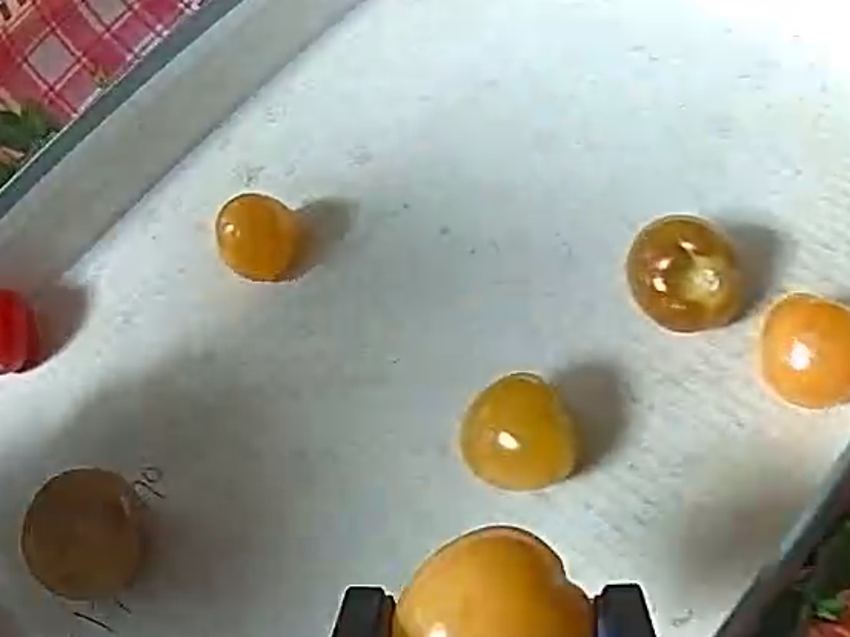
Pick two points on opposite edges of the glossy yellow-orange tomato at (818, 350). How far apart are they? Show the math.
Physical size ~ 2.1 cm
Edges: (818, 296), (818, 408)
Size in pixels = 408 - 296 = 112 px
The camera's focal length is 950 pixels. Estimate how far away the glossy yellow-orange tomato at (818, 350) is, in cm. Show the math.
Distance = focal length * physical size / size in pixels = 950 * 2.1 / 112 = 17.8 cm
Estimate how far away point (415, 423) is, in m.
0.20
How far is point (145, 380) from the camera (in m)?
0.22
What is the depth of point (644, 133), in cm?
22.3
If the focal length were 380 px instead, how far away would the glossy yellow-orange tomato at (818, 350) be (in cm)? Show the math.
Distance = focal length * physical size / size in pixels = 380 * 2.1 / 112 = 7.1 cm
